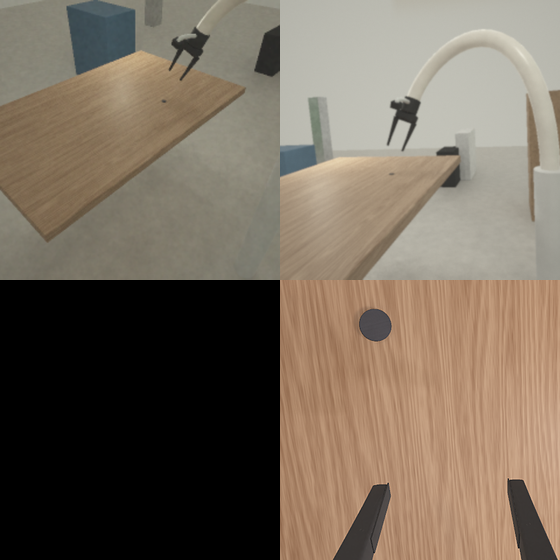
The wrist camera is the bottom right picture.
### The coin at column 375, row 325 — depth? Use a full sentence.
In this image, the depth of the coin at column 375, row 325 is roughly 20.9 cm.

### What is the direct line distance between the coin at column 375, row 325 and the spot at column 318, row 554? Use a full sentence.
Measured in 3D, the distance from the coin at column 375, row 325 to the spot at column 318, row 554 is 14.8 cm.

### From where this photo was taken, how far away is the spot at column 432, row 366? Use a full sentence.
The spot at column 432, row 366 lies at roughly 22.4 cm from the camera.

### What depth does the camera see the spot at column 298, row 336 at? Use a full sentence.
The range from the camera to the spot at column 298, row 336 is 20.3 cm.

